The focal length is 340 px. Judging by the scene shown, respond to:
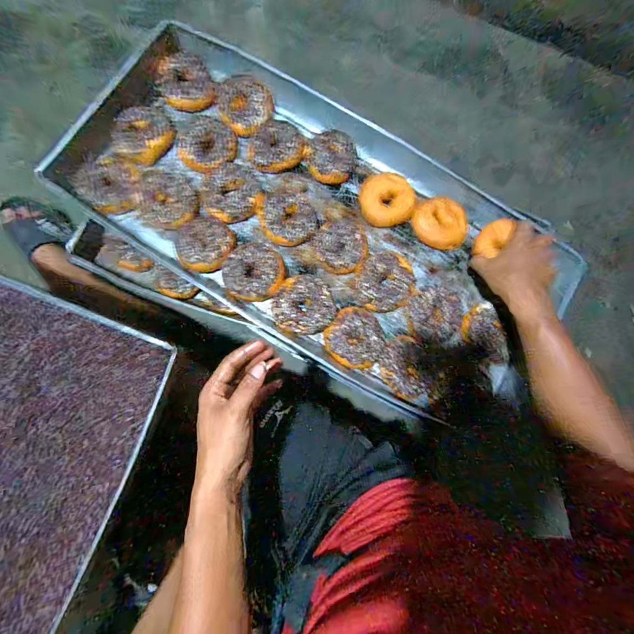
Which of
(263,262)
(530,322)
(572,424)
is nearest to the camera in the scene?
(572,424)

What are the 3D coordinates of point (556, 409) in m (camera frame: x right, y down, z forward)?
(0.288, 0.111, 0.405)

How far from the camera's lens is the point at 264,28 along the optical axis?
3.494 feet

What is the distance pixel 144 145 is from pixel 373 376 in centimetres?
55.5

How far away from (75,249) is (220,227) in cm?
25.8

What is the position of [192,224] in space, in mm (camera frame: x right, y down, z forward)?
(-205, -153, 557)

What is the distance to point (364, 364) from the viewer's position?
1.763 feet

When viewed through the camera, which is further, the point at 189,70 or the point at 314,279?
the point at 189,70

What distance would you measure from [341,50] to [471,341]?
3.416 ft

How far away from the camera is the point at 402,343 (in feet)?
1.815

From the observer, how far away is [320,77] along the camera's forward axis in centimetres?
113.8

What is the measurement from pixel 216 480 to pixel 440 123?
1174 mm

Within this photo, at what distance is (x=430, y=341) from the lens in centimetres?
56.8

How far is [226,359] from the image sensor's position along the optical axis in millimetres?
376

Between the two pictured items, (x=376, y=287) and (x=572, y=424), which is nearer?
(x=572, y=424)

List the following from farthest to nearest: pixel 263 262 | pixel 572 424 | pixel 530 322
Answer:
pixel 263 262, pixel 530 322, pixel 572 424

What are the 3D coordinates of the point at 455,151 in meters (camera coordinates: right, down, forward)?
(0.445, -0.530, 1.081)

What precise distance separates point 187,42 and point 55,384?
24.41 inches

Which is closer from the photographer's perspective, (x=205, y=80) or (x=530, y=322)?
(x=530, y=322)

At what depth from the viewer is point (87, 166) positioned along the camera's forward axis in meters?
0.549

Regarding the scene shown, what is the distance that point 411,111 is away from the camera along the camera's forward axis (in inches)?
43.48

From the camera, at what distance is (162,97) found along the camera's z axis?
23.58 inches

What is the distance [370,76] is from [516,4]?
0.419 meters
